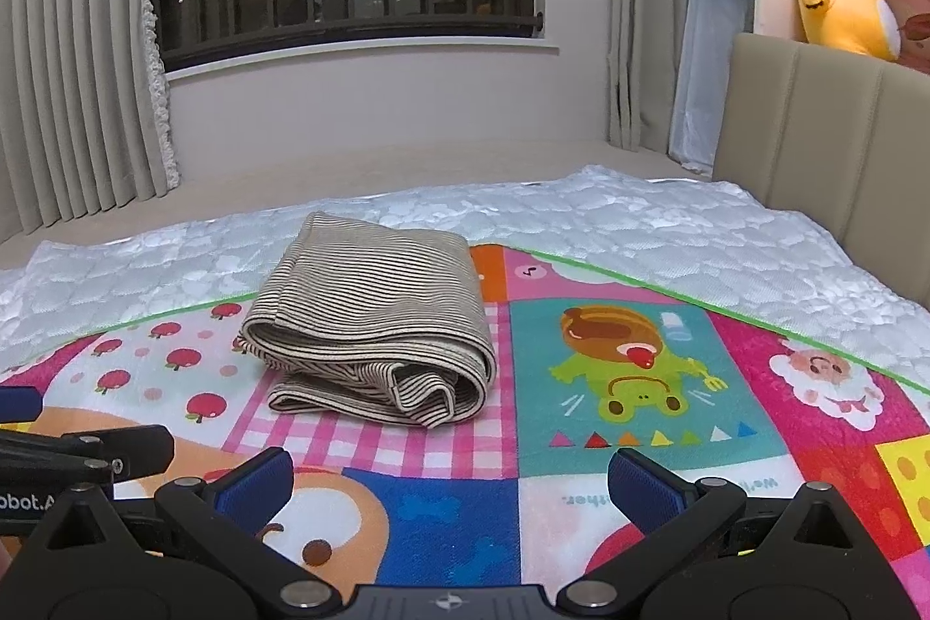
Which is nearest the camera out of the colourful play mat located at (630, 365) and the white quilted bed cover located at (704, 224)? the colourful play mat
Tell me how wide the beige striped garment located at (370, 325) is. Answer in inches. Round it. 6 in
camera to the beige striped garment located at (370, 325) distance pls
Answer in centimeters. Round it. 31 cm
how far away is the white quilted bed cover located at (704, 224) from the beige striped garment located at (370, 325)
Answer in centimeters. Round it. 54 cm
